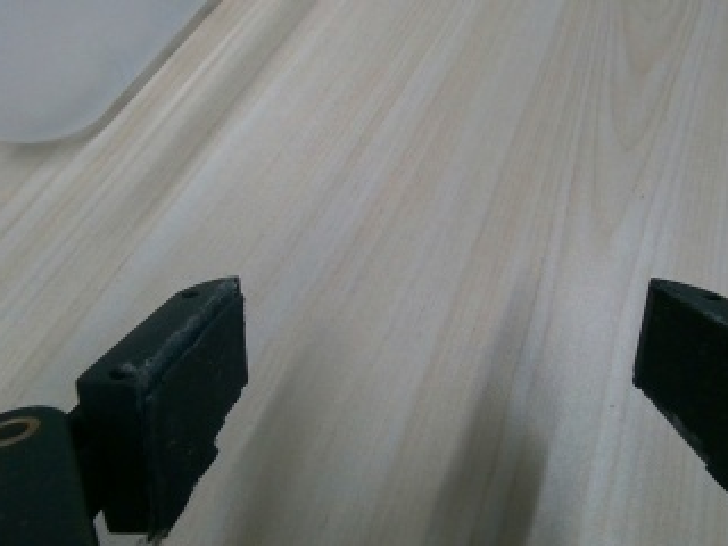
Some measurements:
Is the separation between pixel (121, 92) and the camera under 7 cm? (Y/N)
N

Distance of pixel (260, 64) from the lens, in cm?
The depth is 17.2 cm.

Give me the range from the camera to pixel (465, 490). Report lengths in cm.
Maybe 11.6 cm.

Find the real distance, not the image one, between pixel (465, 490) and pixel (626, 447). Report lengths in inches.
Around 1.8 in.

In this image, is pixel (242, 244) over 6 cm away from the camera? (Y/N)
Y

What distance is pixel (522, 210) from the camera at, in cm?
It's roughly 15.3 cm from the lens.

